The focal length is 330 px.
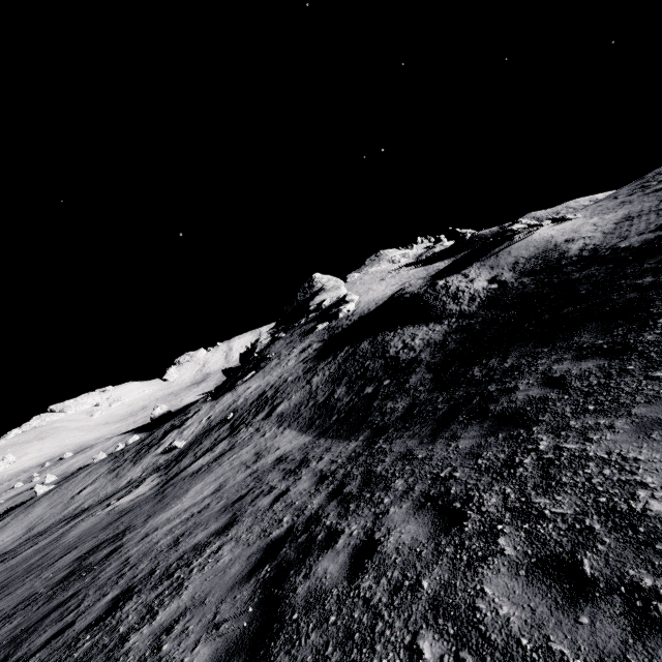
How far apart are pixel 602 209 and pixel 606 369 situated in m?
23.5

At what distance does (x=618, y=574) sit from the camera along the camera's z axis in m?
2.03

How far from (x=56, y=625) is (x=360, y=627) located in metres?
6.79

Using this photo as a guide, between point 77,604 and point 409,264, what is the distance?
70.7 metres

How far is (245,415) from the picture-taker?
75.7 ft

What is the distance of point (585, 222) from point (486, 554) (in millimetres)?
23388

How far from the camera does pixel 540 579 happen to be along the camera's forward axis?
2.25m

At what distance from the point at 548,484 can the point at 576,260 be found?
1527 cm

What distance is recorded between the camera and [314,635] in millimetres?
2820

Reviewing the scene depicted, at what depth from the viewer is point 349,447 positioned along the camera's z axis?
346 inches

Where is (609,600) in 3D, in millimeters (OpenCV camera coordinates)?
(1614, 1560, 1916)

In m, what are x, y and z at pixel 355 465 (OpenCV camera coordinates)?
(0.51, 2.84, 6.96)

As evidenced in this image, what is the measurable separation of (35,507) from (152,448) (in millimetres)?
11339

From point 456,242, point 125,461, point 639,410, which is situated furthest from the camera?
point 456,242

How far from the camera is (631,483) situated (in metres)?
2.66

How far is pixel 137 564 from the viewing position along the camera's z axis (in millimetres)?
7141

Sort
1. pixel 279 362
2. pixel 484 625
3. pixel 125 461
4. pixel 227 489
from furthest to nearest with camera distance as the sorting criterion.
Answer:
pixel 279 362 > pixel 125 461 > pixel 227 489 > pixel 484 625

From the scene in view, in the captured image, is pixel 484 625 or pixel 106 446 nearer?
pixel 484 625

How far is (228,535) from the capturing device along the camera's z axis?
6395 millimetres

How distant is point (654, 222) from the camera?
1320 cm

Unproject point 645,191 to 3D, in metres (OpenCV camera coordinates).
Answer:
(18.99, -8.39, 19.95)

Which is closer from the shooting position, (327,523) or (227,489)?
(327,523)

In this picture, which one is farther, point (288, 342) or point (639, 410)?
point (288, 342)
